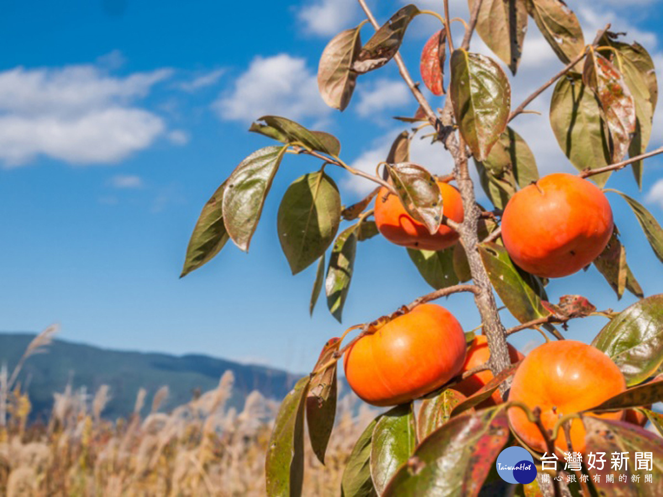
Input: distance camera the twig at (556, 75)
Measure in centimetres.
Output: 72.6 cm
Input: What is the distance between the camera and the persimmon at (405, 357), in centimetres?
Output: 61.2 cm
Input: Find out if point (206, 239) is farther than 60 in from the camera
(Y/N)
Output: N
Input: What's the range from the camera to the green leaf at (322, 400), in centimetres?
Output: 65.3 cm
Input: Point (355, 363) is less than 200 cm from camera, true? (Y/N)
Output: Y
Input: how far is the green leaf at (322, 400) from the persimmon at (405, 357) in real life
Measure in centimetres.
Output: 7.4 cm
